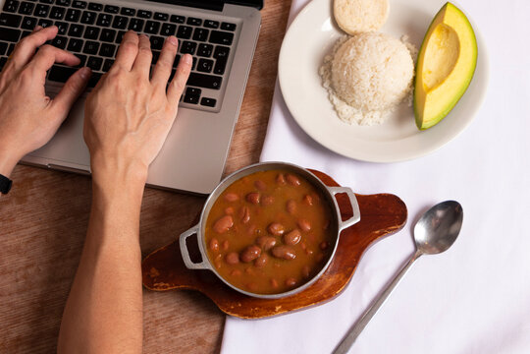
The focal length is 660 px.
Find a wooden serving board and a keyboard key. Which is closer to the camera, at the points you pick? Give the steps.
Wooden serving board: pixel (315, 294), depth ≈ 71.5 cm
Keyboard key: pixel (204, 81), depth ≈ 79.8 cm
Depths: 71.5 < 79.8
Answer: wooden serving board
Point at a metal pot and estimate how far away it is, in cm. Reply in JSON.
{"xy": [246, 172], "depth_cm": 71.2}
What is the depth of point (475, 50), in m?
0.76
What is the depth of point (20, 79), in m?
0.80
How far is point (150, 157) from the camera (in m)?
0.77
